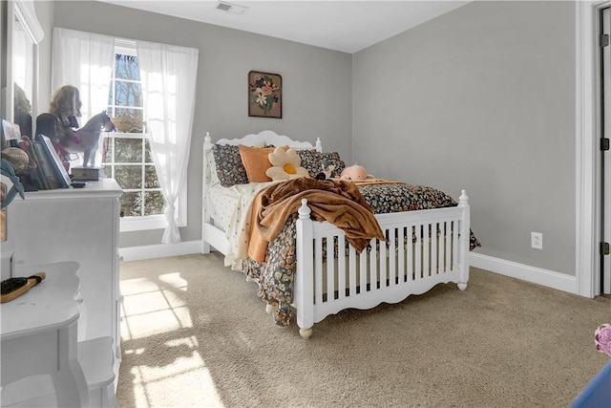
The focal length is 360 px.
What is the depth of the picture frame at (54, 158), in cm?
135.0
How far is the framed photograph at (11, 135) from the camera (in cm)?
131.6
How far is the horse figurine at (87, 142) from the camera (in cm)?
187.1
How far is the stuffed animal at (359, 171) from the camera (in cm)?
320.1
